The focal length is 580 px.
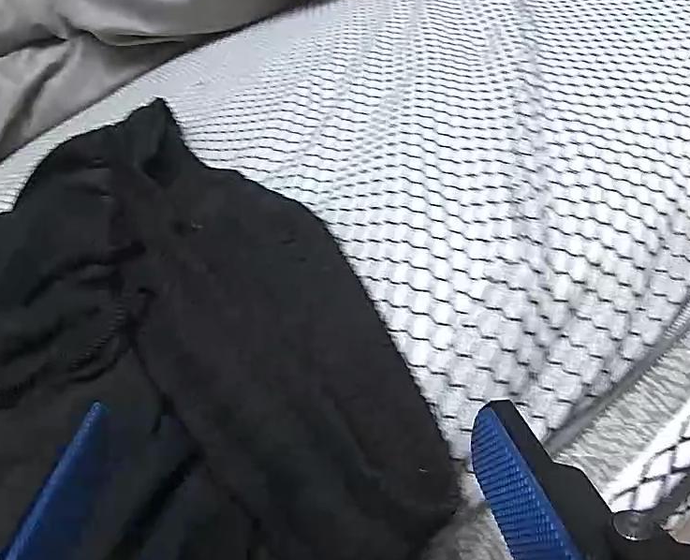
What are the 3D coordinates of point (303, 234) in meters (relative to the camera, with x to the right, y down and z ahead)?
(-0.018, -0.020, 0.253)

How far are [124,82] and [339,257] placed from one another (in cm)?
49.1

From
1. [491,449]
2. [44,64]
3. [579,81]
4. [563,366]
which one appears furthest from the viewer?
[44,64]

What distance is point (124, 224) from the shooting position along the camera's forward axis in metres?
0.30

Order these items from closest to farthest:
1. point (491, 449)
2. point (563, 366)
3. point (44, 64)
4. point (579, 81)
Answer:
point (491, 449), point (563, 366), point (579, 81), point (44, 64)

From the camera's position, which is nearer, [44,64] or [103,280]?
[103,280]

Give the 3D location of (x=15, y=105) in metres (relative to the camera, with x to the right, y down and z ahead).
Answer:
(-0.399, -0.212, 0.585)

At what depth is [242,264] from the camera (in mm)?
248

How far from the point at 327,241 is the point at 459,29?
0.22 m

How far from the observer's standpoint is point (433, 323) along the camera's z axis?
0.22 metres

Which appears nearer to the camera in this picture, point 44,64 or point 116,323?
point 116,323

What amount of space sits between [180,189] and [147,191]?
0.091ft

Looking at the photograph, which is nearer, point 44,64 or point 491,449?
point 491,449

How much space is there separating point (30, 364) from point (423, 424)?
184 millimetres

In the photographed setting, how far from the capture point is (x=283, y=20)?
53.3 centimetres

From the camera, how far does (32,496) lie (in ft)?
0.27

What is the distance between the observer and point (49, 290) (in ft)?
0.91

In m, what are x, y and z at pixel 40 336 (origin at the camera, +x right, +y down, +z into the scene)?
(-0.149, 0.030, 0.251)

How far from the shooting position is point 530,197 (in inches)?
9.54

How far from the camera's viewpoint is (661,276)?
0.22 metres

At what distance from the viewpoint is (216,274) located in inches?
9.72

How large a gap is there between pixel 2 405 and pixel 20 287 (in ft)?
0.30
